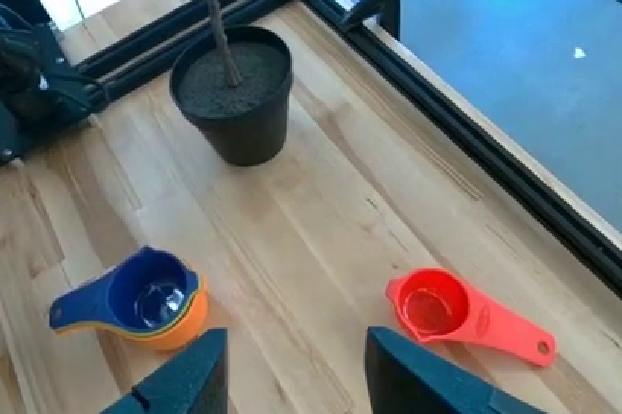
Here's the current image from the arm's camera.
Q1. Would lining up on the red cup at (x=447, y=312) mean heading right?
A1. Yes.

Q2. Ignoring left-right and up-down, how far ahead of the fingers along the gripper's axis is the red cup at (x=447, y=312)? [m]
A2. 0.277 m.

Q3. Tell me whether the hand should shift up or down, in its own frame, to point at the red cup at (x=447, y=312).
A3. Down.

